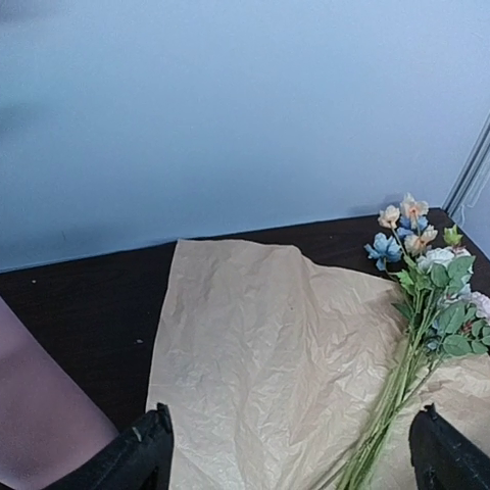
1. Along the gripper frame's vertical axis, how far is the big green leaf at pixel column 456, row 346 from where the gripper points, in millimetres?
down: 218
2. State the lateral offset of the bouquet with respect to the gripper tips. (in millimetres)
right: 239
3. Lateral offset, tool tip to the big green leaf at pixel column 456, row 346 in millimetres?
right: 236
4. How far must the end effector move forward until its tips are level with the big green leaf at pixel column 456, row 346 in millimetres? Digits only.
286
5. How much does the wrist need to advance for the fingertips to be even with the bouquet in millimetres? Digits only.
316
